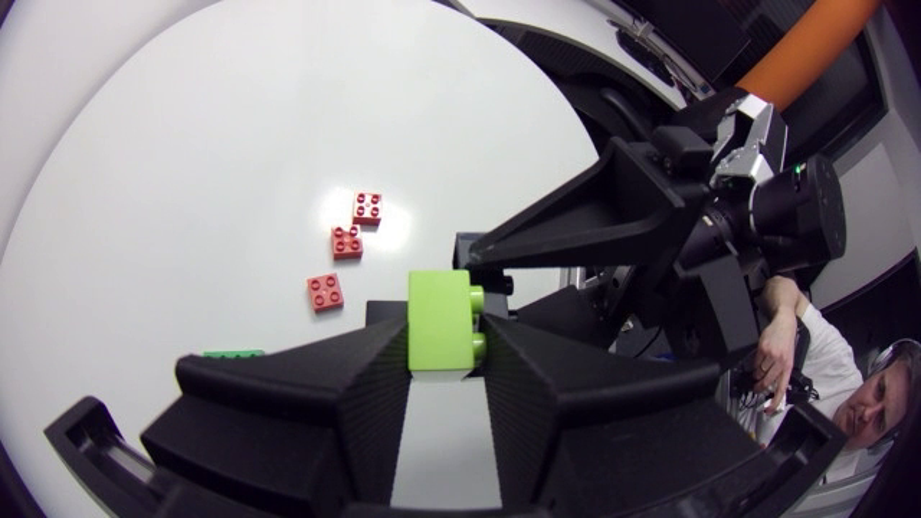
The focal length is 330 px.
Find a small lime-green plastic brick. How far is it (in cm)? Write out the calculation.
Location: (446, 301)
Edges: (409, 321), (472, 319)
Span in pixels = √((472 − 409)² + (321 − 319)²) = 63 px
Actual span ≈ 2.1 cm
Distance = focal length × actual span / span in pixels = 330 × 2.1 / 63 = 11.0 cm
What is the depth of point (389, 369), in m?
0.078
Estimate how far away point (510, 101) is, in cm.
55.7
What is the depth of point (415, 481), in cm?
26.2
